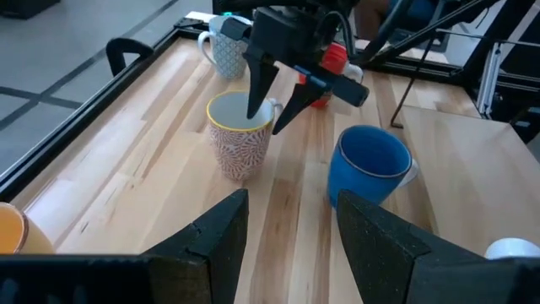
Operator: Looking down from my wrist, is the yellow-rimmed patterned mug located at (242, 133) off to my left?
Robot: yes
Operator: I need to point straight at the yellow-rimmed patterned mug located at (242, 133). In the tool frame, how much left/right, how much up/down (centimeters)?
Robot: 4.5 left and 3.2 down
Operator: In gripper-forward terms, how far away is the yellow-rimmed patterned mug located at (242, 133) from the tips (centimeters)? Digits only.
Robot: 21.5
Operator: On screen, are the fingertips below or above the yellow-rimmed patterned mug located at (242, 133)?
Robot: below
